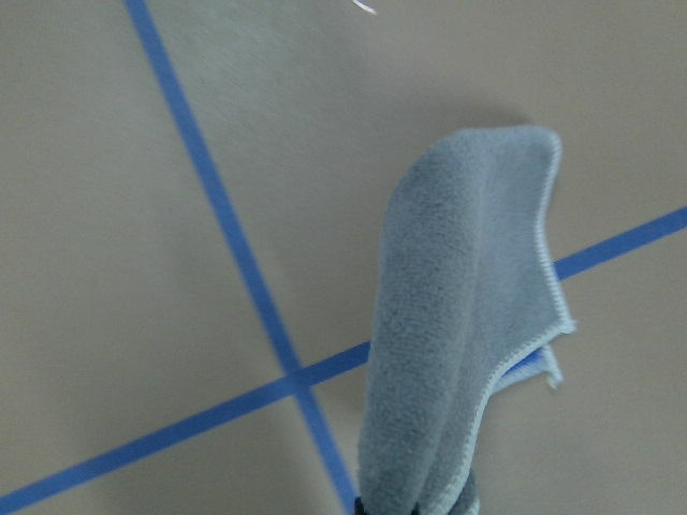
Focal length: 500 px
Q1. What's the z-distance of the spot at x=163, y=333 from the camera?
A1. Approximately 25.7 centimeters.

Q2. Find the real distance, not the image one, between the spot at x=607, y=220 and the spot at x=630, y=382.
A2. It comes to 8.4 centimeters.

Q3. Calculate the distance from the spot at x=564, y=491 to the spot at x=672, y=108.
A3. Best guess: 20.4 centimeters.

